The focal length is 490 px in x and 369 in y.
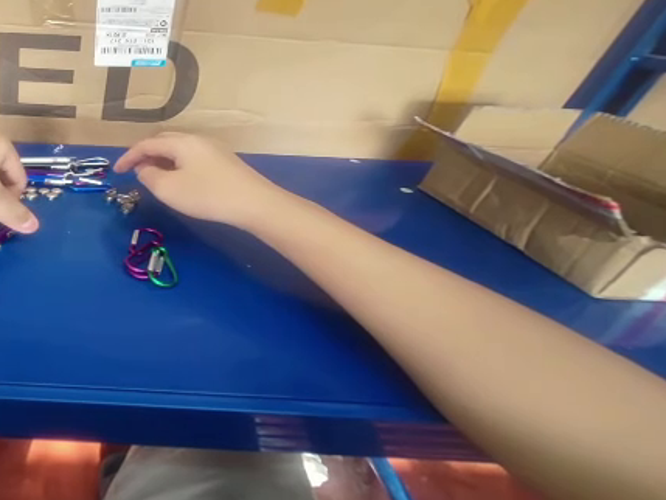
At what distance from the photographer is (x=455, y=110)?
0.66 metres

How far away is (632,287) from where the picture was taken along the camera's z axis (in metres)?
0.49

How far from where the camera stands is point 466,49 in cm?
61.3

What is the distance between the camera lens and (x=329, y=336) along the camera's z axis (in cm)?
37.1

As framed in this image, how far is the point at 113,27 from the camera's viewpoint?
41.9 centimetres

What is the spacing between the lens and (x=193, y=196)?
333 millimetres

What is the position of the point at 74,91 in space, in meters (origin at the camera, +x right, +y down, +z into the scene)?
(-0.242, -0.216, 0.457)

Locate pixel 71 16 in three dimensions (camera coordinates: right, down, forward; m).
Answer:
(-0.217, -0.295, 0.395)

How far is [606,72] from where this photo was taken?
680 millimetres

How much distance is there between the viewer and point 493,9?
57.5cm

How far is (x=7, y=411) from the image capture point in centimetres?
41.0

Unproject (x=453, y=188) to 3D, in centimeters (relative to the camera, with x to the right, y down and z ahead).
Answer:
(10.1, -7.9, 57.4)
